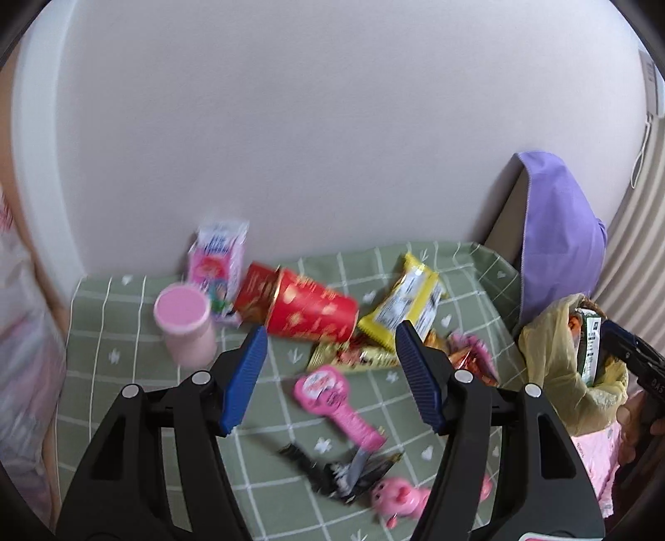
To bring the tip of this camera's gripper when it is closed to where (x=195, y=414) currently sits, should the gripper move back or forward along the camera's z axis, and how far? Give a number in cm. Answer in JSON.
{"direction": "back", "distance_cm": 7.4}

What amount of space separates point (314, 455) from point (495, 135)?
433 millimetres

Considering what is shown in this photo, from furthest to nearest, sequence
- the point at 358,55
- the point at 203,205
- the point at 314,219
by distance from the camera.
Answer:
the point at 314,219, the point at 203,205, the point at 358,55

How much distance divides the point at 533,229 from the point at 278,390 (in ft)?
1.446

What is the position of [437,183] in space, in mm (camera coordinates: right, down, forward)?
(141, -109, 299)

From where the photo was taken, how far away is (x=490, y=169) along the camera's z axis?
30.9cm

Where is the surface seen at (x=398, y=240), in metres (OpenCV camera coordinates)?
(0.097, -0.037, 0.345)

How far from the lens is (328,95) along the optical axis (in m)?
0.195

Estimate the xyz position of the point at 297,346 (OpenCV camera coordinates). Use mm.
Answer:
(-32, 81, 256)

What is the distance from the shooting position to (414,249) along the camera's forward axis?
1.081 feet

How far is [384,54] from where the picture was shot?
0.576ft

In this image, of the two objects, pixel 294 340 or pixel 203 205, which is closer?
pixel 203 205

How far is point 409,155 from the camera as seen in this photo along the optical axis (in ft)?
0.860

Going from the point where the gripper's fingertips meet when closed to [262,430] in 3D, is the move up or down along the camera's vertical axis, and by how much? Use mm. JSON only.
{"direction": "down", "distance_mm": 102}

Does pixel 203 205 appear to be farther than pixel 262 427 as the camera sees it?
Yes

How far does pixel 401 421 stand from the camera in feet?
0.711

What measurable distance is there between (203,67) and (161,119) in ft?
0.189

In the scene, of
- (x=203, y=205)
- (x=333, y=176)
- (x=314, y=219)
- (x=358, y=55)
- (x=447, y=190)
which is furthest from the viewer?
(x=447, y=190)

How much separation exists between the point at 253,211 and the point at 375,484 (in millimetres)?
282

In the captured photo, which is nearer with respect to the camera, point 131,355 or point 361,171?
point 131,355

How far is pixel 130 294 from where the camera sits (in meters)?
0.220

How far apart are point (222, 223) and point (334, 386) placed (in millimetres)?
197

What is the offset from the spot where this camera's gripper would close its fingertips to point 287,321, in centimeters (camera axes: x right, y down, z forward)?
(-3.6, 1.3, 8.9)

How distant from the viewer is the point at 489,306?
0.342 m

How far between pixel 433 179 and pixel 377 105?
12.8 centimetres

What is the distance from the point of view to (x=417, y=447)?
195mm

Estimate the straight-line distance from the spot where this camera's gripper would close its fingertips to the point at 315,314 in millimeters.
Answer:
96
